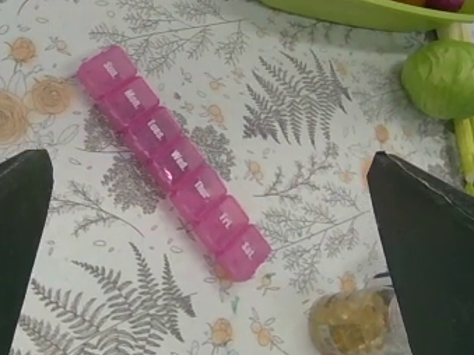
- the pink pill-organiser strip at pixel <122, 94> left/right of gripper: left
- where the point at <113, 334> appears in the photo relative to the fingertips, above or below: below
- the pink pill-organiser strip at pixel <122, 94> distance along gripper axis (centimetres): 17.7
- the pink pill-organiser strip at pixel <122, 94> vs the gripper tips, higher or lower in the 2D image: higher
